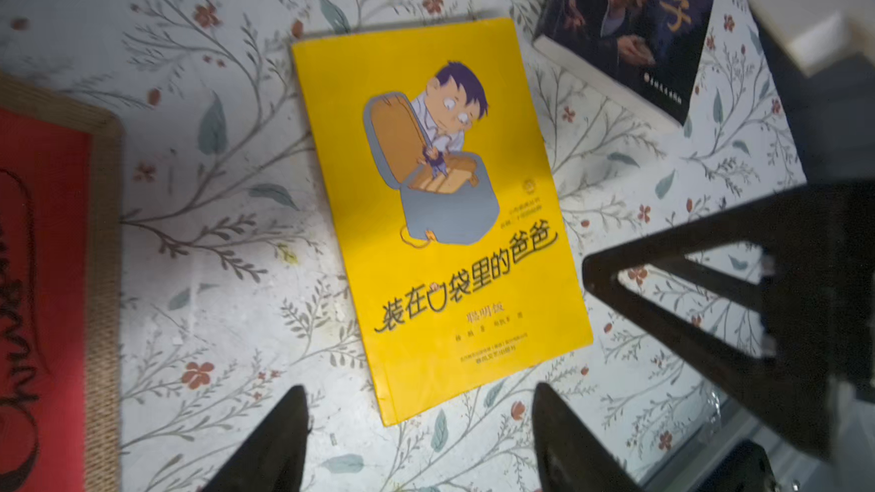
[INFO] the dark book at pixel [625, 18] lateral offset from jaws: Right by 6.4 inches
[INFO] required lateral move for the bright yellow paperback book at pixel [442, 193]: Right
[INFO] the bright yellow paperback book at pixel [442, 193] z-depth: 8.3 inches
[INFO] gripper line to the bright yellow paperback book at pixel [442, 193], vertical (wrist cam): Up by 0.1 inches
[INFO] remaining gripper advance to the dark book at pixel [625, 18]: 9.2 inches
[INFO] gripper-frame vertical shift to the dark book at pixel [625, 18]: Up by 3.7 inches
